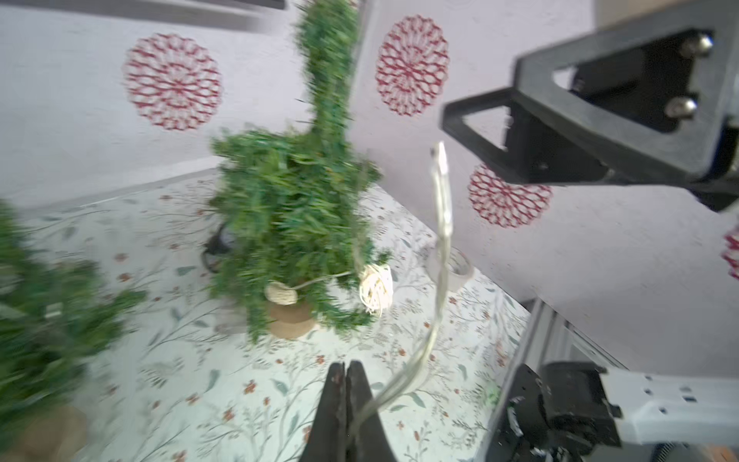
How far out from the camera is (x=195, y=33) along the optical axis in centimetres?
45.7

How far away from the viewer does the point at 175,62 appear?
46.5 centimetres

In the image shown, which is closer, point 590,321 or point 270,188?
point 270,188

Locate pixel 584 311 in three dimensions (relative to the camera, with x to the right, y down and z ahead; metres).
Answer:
(0.531, 0.176, 0.585)

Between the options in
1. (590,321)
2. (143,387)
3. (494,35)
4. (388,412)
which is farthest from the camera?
(590,321)

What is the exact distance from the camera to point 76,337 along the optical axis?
0.193 metres

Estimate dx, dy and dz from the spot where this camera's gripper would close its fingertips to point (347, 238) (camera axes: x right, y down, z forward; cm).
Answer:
(-0.4, -4.3, 12.7)

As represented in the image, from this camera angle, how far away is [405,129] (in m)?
0.751

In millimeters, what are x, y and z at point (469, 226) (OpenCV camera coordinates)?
(324, -4, 708)

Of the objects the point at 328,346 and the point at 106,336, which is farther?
the point at 328,346

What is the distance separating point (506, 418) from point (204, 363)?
46.8 centimetres

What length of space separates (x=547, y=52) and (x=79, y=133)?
25.17 inches

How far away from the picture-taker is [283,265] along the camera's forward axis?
277mm

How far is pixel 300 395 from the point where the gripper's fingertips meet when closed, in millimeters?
322

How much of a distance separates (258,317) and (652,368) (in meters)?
0.792

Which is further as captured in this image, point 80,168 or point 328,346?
point 80,168

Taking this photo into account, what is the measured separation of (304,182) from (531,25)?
57.0 cm

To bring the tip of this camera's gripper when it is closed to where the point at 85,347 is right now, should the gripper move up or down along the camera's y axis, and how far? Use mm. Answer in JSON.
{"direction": "down", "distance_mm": 35}

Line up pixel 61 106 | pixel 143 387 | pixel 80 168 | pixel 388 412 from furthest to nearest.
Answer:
pixel 80 168, pixel 61 106, pixel 143 387, pixel 388 412

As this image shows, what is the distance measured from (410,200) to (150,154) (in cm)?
66.2

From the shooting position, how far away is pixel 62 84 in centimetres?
38.9

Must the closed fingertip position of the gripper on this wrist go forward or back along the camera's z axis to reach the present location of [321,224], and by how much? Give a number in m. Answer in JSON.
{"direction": "forward", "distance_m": 0.120}

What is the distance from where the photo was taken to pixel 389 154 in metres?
0.816

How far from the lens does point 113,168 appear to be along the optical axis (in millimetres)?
503

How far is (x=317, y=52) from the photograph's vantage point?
19.8cm

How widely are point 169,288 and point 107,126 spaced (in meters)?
0.300

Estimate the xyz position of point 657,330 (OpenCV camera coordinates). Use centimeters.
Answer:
(61.0, 18.9, 51.3)
